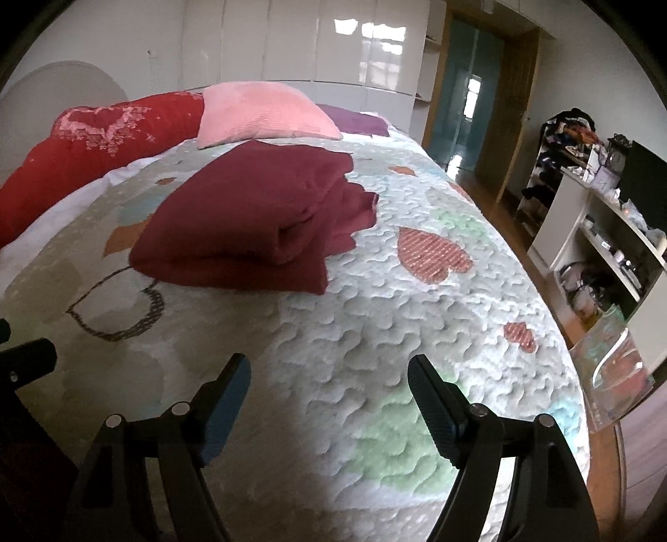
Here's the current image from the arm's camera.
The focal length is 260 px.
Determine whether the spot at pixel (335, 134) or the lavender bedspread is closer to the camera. This photo doesn't show any lavender bedspread.
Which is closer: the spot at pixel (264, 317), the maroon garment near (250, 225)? The maroon garment near (250, 225).
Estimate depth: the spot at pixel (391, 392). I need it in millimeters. About 150mm.
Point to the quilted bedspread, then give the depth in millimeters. (375, 334), 184mm
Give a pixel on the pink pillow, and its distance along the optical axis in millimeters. (263, 111), 547mm
